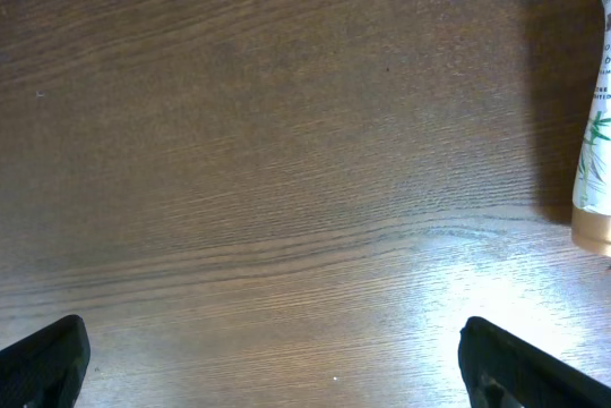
sideways alignment to the bottle at x=602, y=222 ... right 191mm
the bottle at x=602, y=222 forward distance from tips along the gripper's axis ... 115mm
